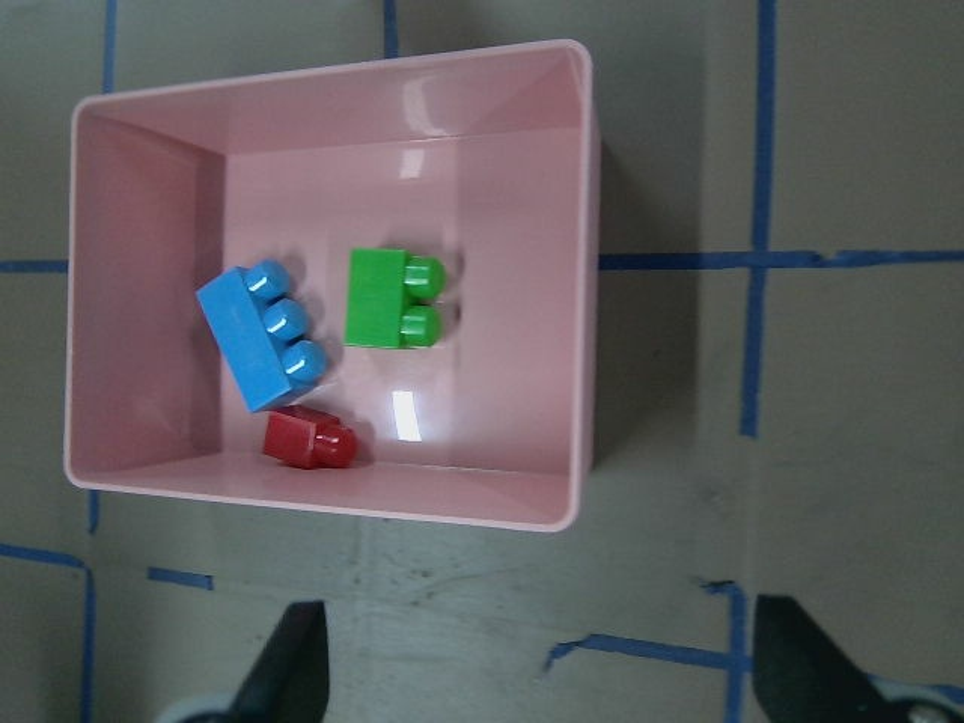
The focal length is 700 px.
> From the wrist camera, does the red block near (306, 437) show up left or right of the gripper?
Left
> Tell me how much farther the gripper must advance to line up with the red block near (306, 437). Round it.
0.30 meters
